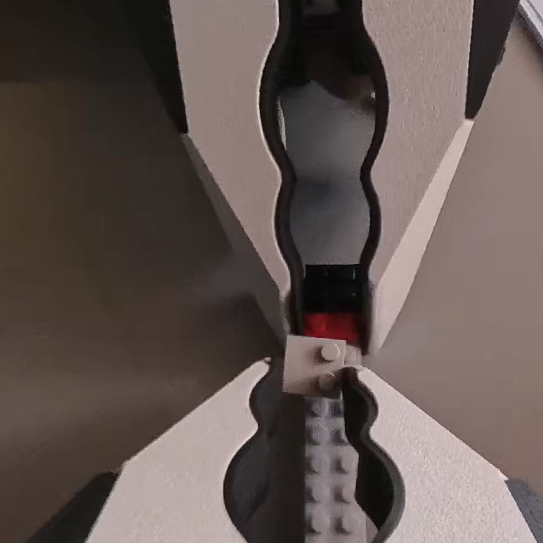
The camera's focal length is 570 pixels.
how far apart the point at (504, 70) and the red-and-black block seen at (331, 305)
Answer in meters.
Answer: 0.12 metres
how far apart the point at (251, 189) and the point at (452, 539)
Answer in meters.
Answer: 0.10 metres
how far apart the point at (115, 255) and the point at (100, 411)
Answer in meters.
Answer: 0.06 metres
how far apart the point at (117, 285) and the point at (291, 106)
Answer in meters.
Answer: 0.09 metres
